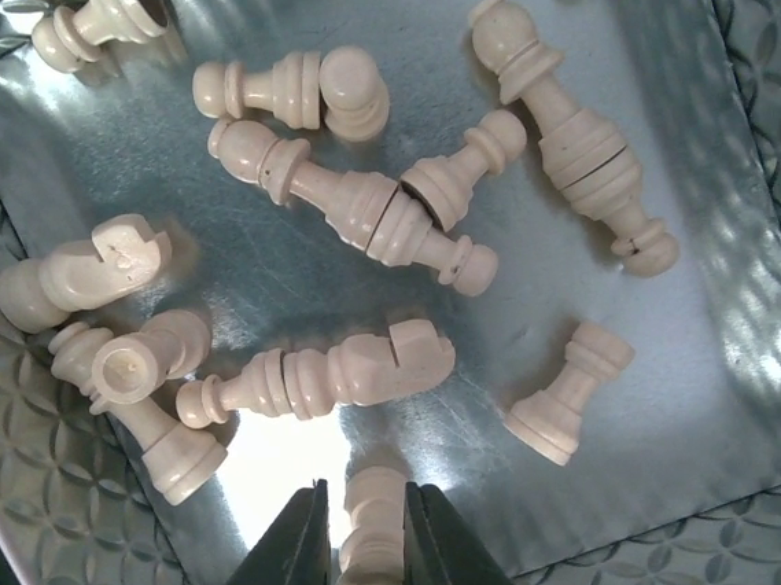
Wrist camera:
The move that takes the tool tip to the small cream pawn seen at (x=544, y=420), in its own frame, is 4.0 centimeters right, 0.0 centimeters up and 2.8 centimeters forward.
